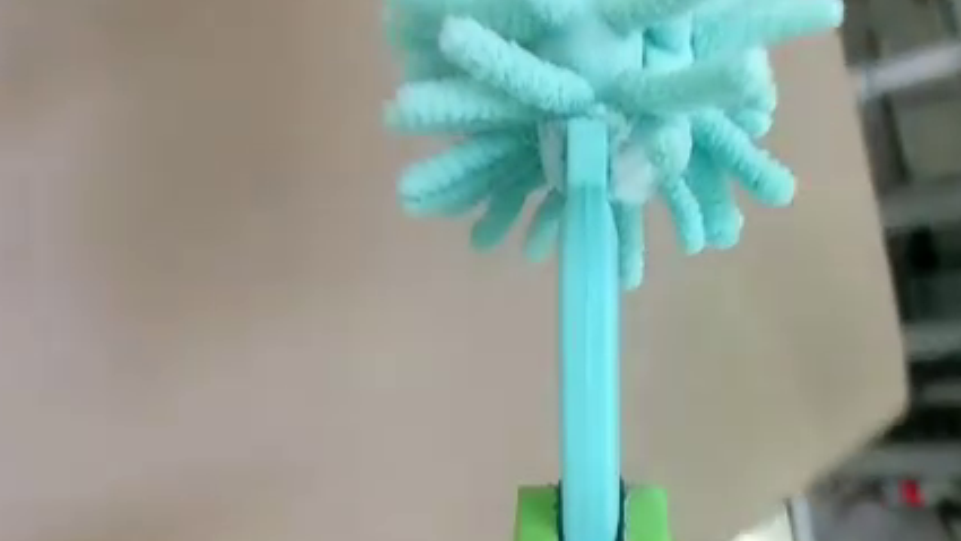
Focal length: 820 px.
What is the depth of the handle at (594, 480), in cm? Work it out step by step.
Physical size ~ 1.0 cm
Opposite edges: (558, 481), (619, 480)
Size in the image = sqrt((619 - 558)**2 + (481 - 480)**2) = 61 px
Depth = focal length * physical size / size in the image = 820 * 1.0 / 61 = 13.4 cm
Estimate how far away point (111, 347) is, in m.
0.31
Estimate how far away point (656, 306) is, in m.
0.52
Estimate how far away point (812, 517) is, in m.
2.05
